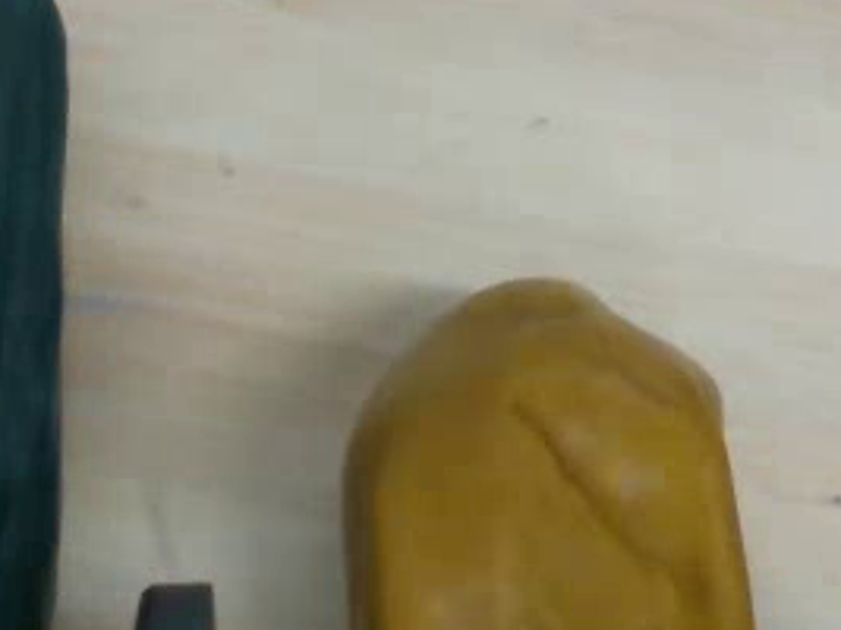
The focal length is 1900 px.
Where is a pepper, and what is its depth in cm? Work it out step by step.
Position in the image: (559, 609)
Endpoints: (355, 621), (751, 605)
Span in the image = sqrt((751 - 355)**2 + (621 - 605)**2) = 396 px
Actual span ~ 4.5 cm
Distance from the camera = focal length * actual span / span in the image = 1900 * 4.5 / 396 = 21.6 cm
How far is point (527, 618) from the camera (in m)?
0.214
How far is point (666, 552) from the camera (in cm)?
21.5
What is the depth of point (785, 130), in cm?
28.6
